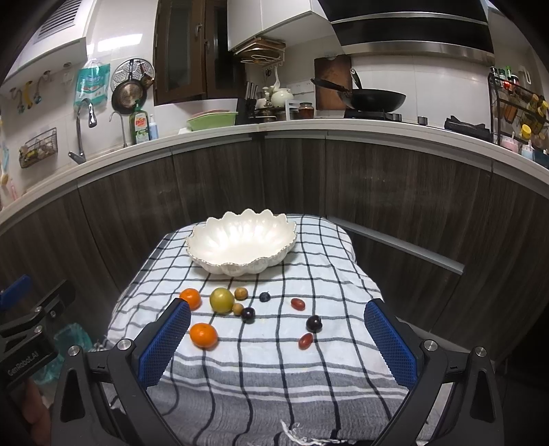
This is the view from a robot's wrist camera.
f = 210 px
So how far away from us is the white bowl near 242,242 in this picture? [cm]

Around 60.5 centimetres

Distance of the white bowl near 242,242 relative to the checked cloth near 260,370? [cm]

Around 39.4 centimetres

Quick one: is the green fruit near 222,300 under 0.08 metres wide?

Yes

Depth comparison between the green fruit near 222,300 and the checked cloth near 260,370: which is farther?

The green fruit

